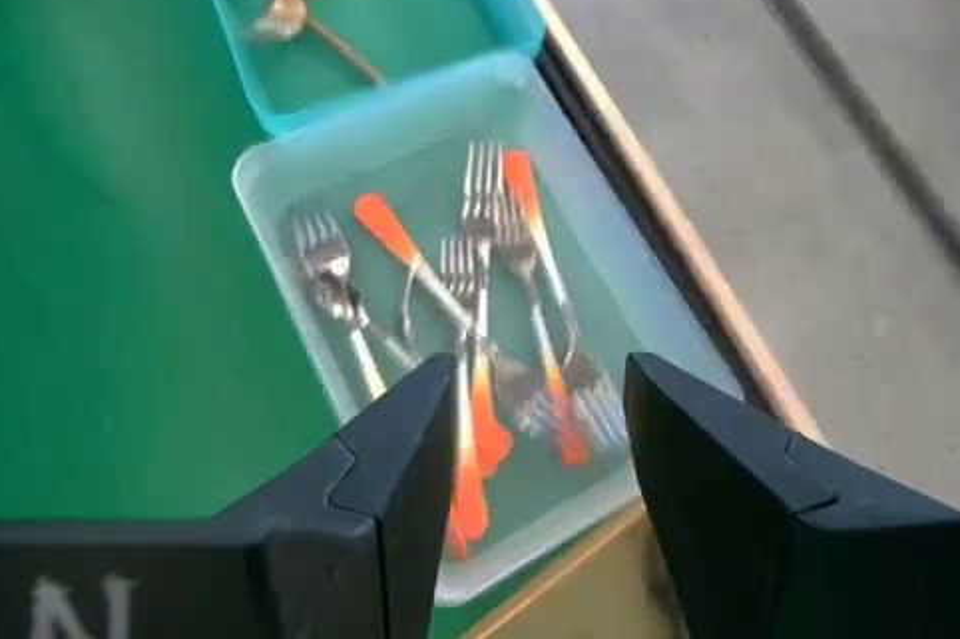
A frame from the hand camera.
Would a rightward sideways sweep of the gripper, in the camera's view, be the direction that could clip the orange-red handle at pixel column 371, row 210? No.
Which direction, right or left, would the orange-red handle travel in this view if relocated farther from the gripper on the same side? Left.
